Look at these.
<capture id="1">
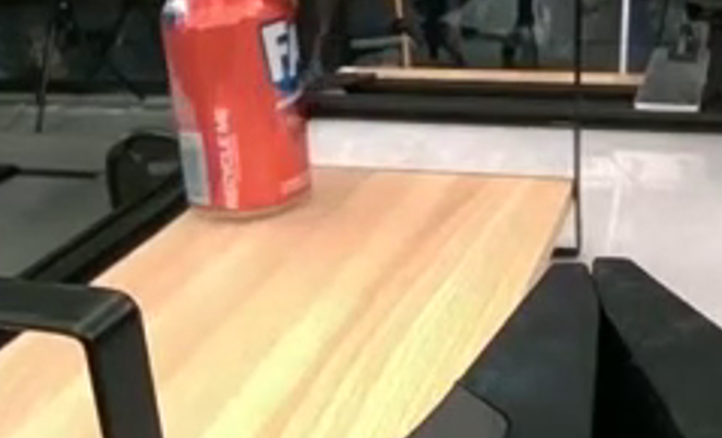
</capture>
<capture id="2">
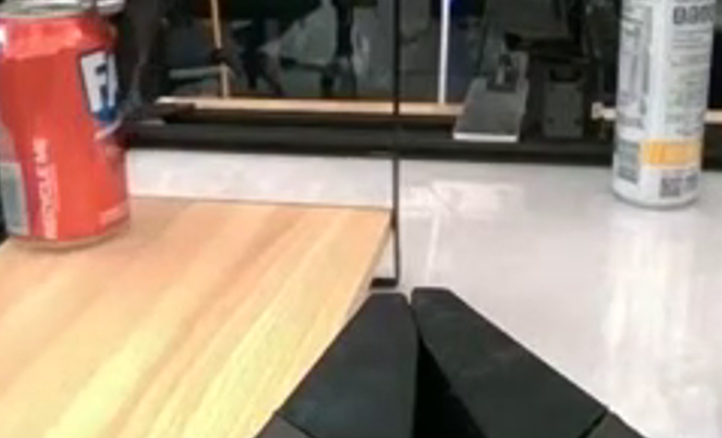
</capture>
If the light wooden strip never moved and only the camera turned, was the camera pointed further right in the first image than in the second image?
No.
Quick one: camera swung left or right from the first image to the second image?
Right.
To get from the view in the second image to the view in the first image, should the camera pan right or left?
Left.
